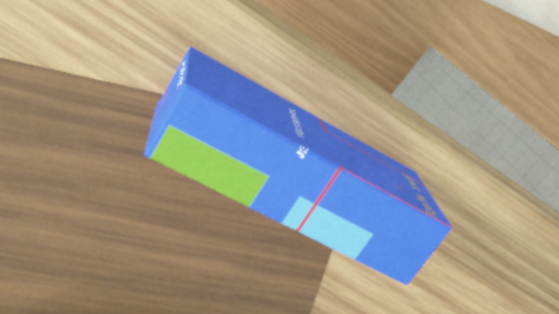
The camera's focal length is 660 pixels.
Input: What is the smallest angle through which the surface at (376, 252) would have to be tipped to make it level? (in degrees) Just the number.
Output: 0
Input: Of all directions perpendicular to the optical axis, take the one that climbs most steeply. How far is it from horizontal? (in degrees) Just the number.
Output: 24
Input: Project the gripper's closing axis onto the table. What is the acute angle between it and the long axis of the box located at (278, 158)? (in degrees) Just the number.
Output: 31
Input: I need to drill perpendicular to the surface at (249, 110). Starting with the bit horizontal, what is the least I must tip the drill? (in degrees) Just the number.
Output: 1
